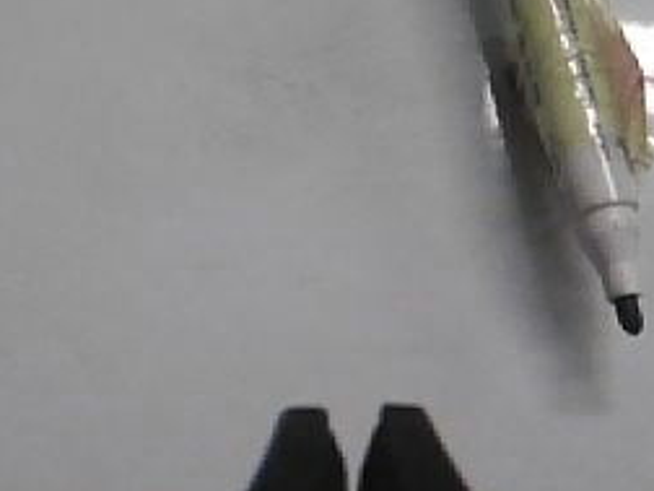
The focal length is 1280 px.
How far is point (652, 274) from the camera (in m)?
0.285
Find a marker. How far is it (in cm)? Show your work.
Location: (577, 71)
Edge pixels: (517, 87), (627, 42)
Span in the image = √((627 - 517)² + (87 - 42)²) = 119 px
Real span ≈ 2.6 cm
Distance from the camera = focal length × real span / span in the image = 1280 × 2.6 / 119 = 28.0 cm
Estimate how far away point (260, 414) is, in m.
0.273
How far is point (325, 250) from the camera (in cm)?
28.9
